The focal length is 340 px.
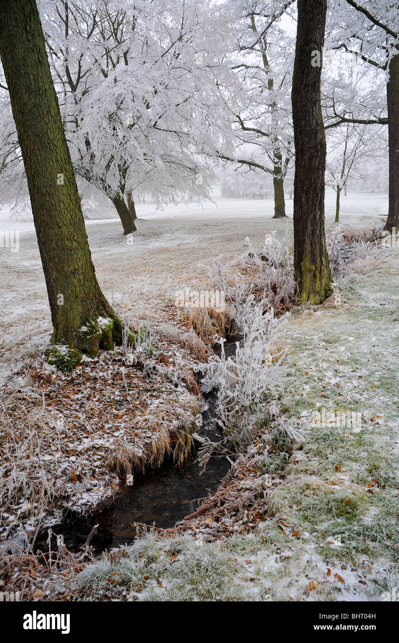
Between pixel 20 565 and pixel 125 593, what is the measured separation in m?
0.84

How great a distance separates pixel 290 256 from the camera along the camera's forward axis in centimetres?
811

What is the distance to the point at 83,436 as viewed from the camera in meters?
3.24

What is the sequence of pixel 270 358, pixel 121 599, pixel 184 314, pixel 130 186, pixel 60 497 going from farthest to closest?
pixel 130 186
pixel 184 314
pixel 270 358
pixel 60 497
pixel 121 599

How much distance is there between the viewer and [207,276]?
7.55 m

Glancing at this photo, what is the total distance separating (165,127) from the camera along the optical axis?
11.2m

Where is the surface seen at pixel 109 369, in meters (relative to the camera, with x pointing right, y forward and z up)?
(-1.08, 4.07, -0.57)

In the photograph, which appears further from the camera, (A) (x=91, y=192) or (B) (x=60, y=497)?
(A) (x=91, y=192)

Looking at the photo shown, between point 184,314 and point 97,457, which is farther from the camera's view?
point 184,314

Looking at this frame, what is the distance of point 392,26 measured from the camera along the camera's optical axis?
28.5 feet

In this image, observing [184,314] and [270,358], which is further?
[184,314]

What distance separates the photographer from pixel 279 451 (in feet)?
10.2

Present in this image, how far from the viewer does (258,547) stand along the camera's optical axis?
6.89ft

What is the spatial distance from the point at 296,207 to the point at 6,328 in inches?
196

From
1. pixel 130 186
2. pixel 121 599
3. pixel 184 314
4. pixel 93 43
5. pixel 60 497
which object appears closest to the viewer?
pixel 121 599

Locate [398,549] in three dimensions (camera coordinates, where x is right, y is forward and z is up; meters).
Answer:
(1.15, 1.95, -1.31)

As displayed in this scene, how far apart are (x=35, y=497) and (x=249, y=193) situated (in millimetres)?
44072

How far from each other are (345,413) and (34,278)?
758cm

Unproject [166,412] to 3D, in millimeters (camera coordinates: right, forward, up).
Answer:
(-364, 3707, -999)

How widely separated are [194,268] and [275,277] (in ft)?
7.59

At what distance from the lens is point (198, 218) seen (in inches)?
752

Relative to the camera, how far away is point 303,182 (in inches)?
211

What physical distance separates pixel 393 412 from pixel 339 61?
11.9m
